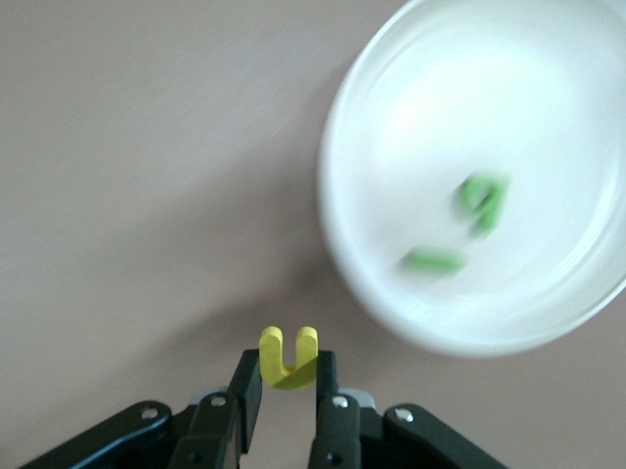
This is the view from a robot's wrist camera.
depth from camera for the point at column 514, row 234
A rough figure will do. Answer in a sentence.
The estimated depth of the point at column 514, row 234 from the camera is 22 cm.

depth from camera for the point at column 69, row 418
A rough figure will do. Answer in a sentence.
The estimated depth of the point at column 69, row 418 from the camera is 22 cm.

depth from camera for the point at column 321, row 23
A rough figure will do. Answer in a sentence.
The estimated depth of the point at column 321, row 23 from the camera is 20 cm.

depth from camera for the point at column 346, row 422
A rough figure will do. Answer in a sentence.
The estimated depth of the point at column 346, row 422 from the camera is 11 cm.

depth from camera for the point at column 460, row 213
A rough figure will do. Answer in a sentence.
The estimated depth of the point at column 460, row 213 from the camera is 22 cm.

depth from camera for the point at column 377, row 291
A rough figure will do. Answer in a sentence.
The estimated depth of the point at column 377, row 291 from the camera is 20 cm.

